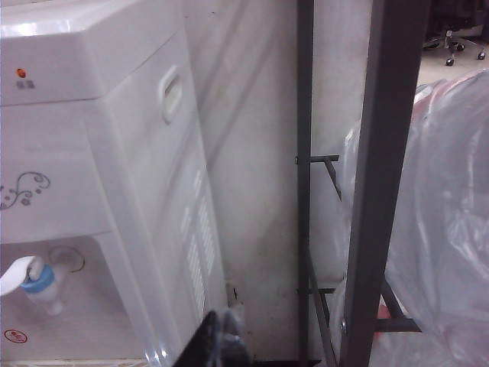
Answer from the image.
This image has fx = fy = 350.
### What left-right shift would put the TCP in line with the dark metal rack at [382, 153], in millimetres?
The side-to-side move that centers the gripper on the dark metal rack at [382, 153] is 89 mm right.

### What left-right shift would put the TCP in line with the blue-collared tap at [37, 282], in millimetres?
The side-to-side move that centers the gripper on the blue-collared tap at [37, 282] is 164 mm left.

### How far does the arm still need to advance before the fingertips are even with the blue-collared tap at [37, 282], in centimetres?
Moving straight along its axis, the tool tip reaches the level of the blue-collared tap at [37, 282] after 13.2 cm.

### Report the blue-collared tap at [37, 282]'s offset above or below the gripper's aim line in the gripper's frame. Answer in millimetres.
The up/down offset of the blue-collared tap at [37, 282] from the tool axis, in the gripper frame, is 134 mm down.

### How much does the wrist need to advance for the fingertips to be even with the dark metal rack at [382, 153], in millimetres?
Along the gripper's pointing direction, the dark metal rack at [382, 153] lies ahead of the fingertips by 134 mm.

